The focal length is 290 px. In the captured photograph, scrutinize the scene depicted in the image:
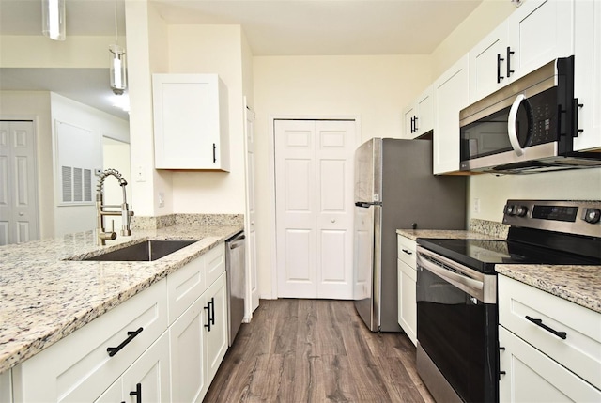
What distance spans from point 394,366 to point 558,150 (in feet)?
5.46

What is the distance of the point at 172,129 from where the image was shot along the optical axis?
2400mm

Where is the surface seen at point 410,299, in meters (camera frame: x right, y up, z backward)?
(0.83, -0.73, -2.21)

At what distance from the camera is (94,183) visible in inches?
176

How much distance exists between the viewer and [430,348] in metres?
1.72

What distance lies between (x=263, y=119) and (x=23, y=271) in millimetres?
2607

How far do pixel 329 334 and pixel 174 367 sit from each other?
156 centimetres

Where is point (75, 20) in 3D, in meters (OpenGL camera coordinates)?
(-1.92, 1.55, -2.51)

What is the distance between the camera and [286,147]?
11.1ft

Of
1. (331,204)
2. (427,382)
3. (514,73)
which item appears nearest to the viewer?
(514,73)

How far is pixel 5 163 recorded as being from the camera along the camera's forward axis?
365 centimetres

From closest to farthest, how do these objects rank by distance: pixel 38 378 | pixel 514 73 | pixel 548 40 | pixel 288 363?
pixel 38 378
pixel 548 40
pixel 514 73
pixel 288 363

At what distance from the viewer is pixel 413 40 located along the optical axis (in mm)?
2941

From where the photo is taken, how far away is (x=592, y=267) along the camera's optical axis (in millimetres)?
1144

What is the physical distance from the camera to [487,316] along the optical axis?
123 cm

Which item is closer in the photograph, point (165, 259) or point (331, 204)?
point (165, 259)

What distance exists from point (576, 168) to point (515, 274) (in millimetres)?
780

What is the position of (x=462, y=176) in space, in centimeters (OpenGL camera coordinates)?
(135, 21, -246)

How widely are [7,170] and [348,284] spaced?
4423mm

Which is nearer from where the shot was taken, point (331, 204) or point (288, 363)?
point (288, 363)

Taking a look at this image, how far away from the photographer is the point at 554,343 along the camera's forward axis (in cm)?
94

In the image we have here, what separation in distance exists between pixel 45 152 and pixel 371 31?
4127 mm

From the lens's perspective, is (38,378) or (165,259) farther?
(165,259)
